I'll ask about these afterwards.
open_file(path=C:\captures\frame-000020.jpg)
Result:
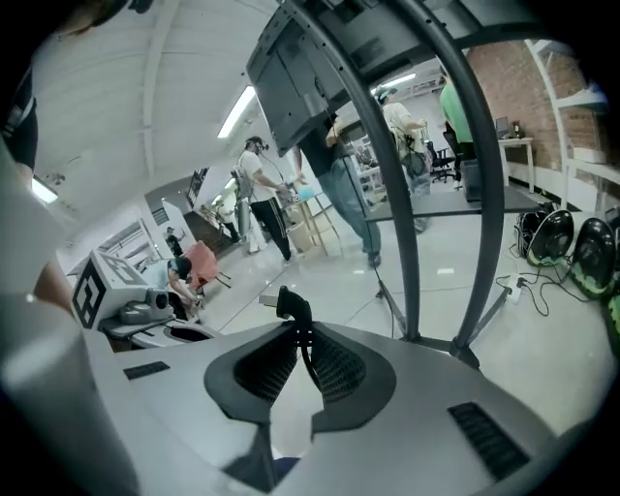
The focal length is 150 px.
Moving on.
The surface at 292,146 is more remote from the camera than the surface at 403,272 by 23.2 cm.
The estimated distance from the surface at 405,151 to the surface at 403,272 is 146.2 cm.
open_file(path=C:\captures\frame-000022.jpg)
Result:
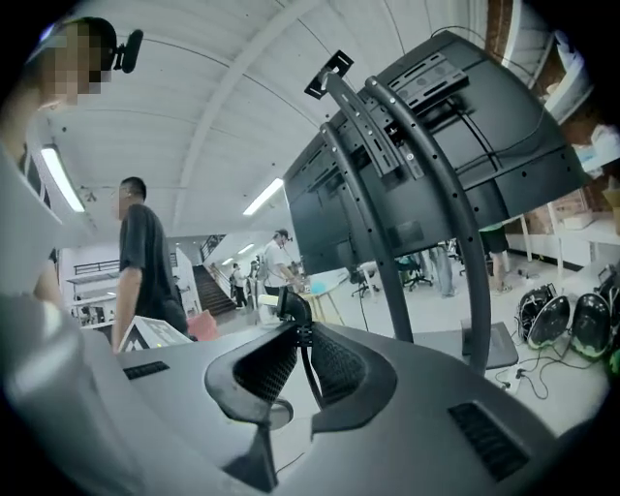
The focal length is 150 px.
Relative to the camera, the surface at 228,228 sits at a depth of 396.4 cm.
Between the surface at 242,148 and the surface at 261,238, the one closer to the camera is the surface at 242,148.
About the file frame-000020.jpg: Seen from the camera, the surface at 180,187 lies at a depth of 471.0 cm.
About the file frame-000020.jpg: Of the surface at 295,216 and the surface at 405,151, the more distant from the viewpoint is the surface at 295,216.
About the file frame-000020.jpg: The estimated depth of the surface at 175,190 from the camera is 456.6 cm.
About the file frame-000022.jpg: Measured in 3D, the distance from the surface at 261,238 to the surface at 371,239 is 481.2 cm.
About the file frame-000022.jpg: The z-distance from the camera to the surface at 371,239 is 36.9 cm.
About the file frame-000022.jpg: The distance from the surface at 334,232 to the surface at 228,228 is 418.4 cm.
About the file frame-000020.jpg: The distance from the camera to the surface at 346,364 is 6.5 cm.
